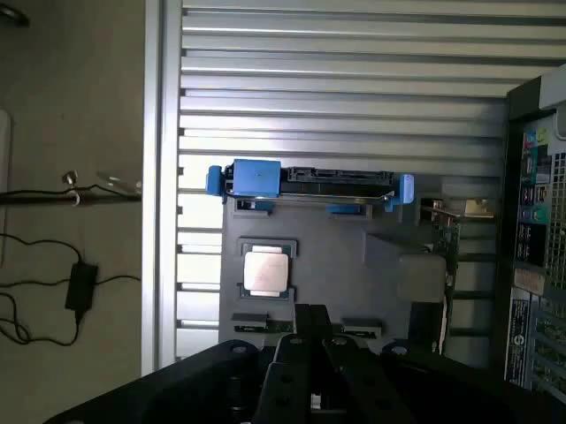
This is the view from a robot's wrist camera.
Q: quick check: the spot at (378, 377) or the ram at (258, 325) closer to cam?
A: the spot at (378, 377)
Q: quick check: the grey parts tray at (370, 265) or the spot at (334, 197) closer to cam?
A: the spot at (334, 197)
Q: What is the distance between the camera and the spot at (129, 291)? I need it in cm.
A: 119.9 cm
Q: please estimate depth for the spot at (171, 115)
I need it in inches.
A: 14.0 in
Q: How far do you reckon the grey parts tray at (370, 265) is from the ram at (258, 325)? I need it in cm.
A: 12.0 cm
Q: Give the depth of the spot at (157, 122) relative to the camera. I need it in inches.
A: 14.0 in
